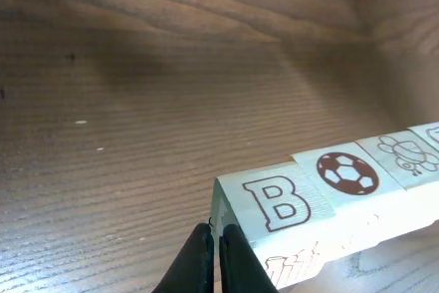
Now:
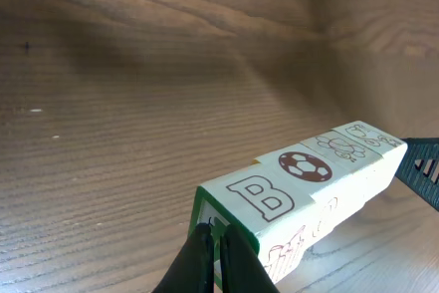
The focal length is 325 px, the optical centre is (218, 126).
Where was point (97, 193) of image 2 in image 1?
[140, 207]
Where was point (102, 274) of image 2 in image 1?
[144, 291]
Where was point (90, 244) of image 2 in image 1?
[133, 260]
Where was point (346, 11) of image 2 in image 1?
[394, 11]
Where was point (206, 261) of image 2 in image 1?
on the gripper
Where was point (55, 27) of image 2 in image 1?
[100, 36]
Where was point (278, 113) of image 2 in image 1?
[323, 121]
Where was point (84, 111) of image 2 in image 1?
[127, 122]
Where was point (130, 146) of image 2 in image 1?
[174, 157]
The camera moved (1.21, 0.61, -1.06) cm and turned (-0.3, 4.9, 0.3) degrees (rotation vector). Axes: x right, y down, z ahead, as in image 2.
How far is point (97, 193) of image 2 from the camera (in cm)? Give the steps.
In image 1: (140, 207)
Lens distortion: small
With the camera's turn undone = (140, 207) rotated by (0.3, -4.9, -0.3) degrees = (110, 208)
Shift in y = 208 - 193 = 15 px
Pixels from centre = 208 - 126 = 82 px
Depth = (focal length * move down - pixels from centre * move ahead) / shift = (325 * 0.61 - 82 * (-1.06)) / 15 = (198.25 - (-86.92)) / 15 = 285.17 / 15 = 19.0 cm
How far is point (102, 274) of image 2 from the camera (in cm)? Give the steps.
In image 1: (144, 291)
Lens distortion: small
With the camera's turn undone = (144, 291) rotated by (0.3, -4.9, -0.3) degrees = (115, 293)
Shift in y = 293 - 274 = 19 px
Pixels from centre = 293 - 126 = 167 px
Depth = (focal length * move down - pixels from centre * move ahead) / shift = (325 * 0.61 - 167 * (-1.06)) / 19 = (198.25 - (-177.02)) / 19 = 375.27 / 19 = 19.8 cm
